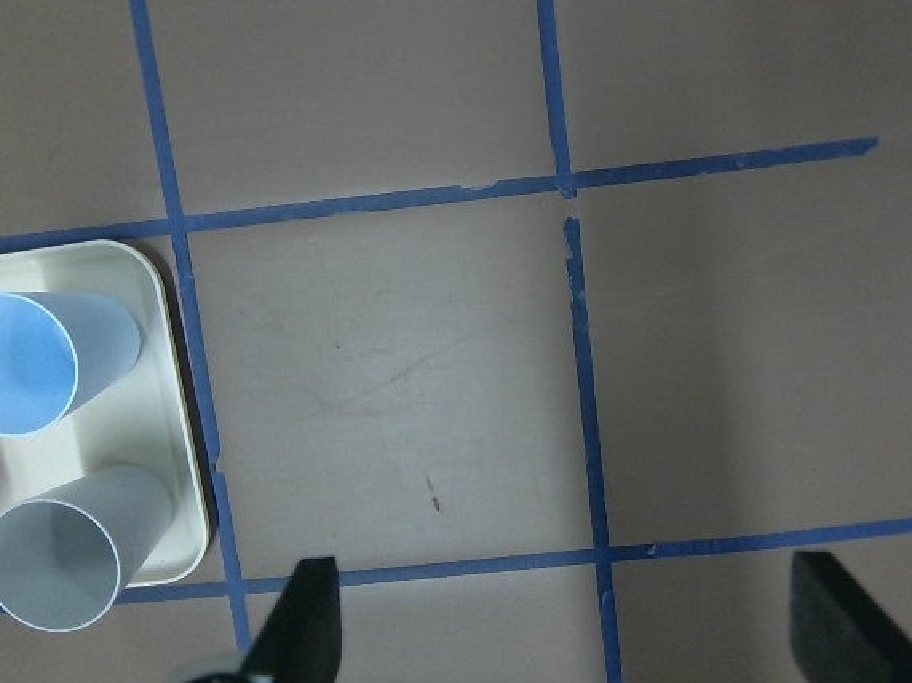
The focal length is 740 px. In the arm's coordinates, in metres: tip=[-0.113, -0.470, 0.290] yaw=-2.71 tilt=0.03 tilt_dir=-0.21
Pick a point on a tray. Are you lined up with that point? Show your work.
Tray: pixel (134, 422)
Spot straight below the gripper: (538, 351)
Offset right in the image ≈ -0.255 m
Offset up in the image ≈ -0.041 m
Image right, in the arm's axes = (cos(yaw), sin(yaw)) = (cos(-2.71), sin(-2.71)) = (-0.908, -0.418)
Image up, in the arm's axes = (-sin(yaw), cos(yaw)) = (0.418, -0.908)
Move = offset right × image right + offset up × image up = -0.255 × (-0.908, -0.418) + (-0.041) × (0.418, -0.908) = (0.214, 0.144) m
Target = tip + move = (-0.113, -0.470) + (0.214, 0.144) = (0.101, -0.326) m
Distance to move = √(0.214² + 0.144²) = 0.258 m
Lined up (within 0.02 m)? 0.258 ≥ 0.02, so no
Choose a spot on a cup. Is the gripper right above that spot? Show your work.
Cup: pixel (45, 358)
Spot straight below the gripper: (538, 351)
Offset right in the image ≈ -0.298 m
Offset up in the image ≈ 0.003 m
Image right, in the arm's axes = (cos(yaw), sin(yaw)) = (cos(-2.71), sin(-2.71)) = (-0.908, -0.418)
Image up, in the arm's axes = (-sin(yaw), cos(yaw)) = (0.418, -0.908)
Move = offset right × image right + offset up × image up = -0.298 × (-0.908, -0.418) + 0.003 × (0.418, -0.908) = (0.272, 0.122) m
Target = tip + move = (-0.113, -0.470) + (0.272, 0.122) = (0.159, -0.348) m
Distance to move = √(0.272² + 0.122²) = 0.298 m
Lined up (within 0.02 m)? 0.298 ≥ 0.02, so no
